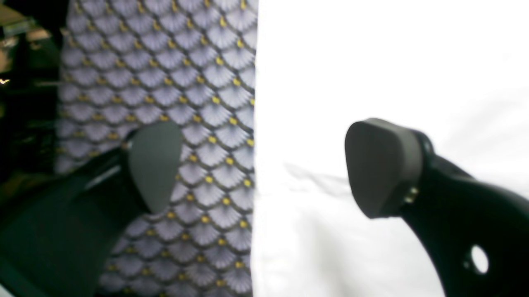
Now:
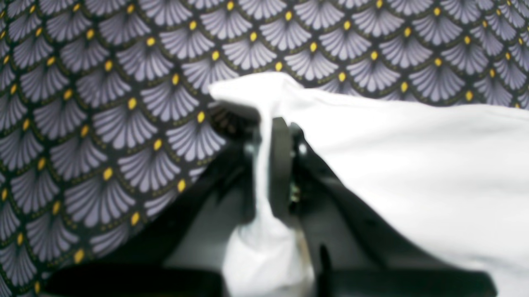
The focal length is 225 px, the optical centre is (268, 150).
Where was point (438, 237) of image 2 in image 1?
[408, 24]
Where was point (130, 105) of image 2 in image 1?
out of view
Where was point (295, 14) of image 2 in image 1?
out of view
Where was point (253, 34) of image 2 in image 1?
out of view
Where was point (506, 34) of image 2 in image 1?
out of view
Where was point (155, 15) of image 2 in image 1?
out of view
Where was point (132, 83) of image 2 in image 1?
out of view
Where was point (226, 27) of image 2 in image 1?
out of view
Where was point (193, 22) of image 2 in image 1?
out of view
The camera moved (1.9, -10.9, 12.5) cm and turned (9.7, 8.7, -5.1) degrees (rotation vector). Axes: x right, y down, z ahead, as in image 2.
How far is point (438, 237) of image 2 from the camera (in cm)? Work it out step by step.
In image 1: (408, 24)
Lens distortion: small
Corrected for the turn = (408, 24) rotated by (-9.7, -8.7, 5.1) degrees = (364, 87)
Shift in y = 87 − 237 = -150 px
Pixels from centre = 87 − 150 = -63 px
Depth = (focal length × move down − pixels from centre × move ahead) ÷ shift = (225 × (-10.9) − (-63) × 12.5) ÷ (-150) = (-2452.5 − (-787.5)) ÷ (-150) = -1665 ÷ (-150) = 11.1 cm
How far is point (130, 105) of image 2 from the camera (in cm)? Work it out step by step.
In image 1: out of view, so can't triangulate
Depth by eye ≈ 12.8 cm
